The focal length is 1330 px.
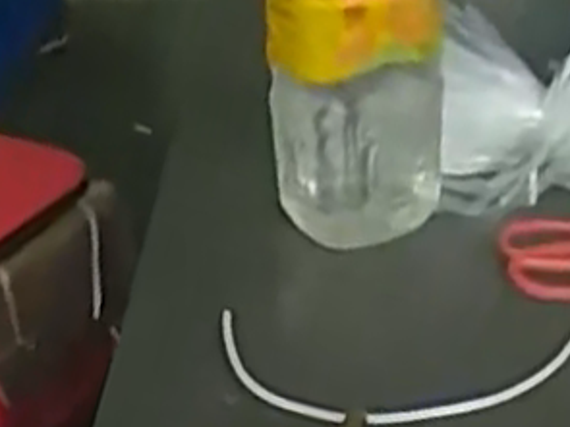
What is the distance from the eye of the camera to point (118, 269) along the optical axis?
124.0cm

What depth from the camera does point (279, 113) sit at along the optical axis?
930 mm

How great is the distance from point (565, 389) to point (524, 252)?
0.477ft

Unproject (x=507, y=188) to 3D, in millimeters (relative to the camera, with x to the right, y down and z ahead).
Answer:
(178, -20, 1059)

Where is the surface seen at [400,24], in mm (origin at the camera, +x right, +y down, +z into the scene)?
(81, -132, 929)

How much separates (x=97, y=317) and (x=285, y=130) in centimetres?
39.2

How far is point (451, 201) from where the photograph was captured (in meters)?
1.057

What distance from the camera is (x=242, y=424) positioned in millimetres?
838

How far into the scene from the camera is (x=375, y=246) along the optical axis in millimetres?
1024

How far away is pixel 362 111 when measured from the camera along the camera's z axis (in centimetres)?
96.2

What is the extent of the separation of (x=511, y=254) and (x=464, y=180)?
10.6 centimetres

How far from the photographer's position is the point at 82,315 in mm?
1252

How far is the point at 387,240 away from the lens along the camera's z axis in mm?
1023

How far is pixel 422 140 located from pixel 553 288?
0.480ft

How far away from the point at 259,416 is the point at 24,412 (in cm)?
48.6

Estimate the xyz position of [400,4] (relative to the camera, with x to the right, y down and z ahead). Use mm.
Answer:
(80, -144, 914)

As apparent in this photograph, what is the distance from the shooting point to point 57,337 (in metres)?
1.265

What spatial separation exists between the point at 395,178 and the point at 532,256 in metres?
0.130
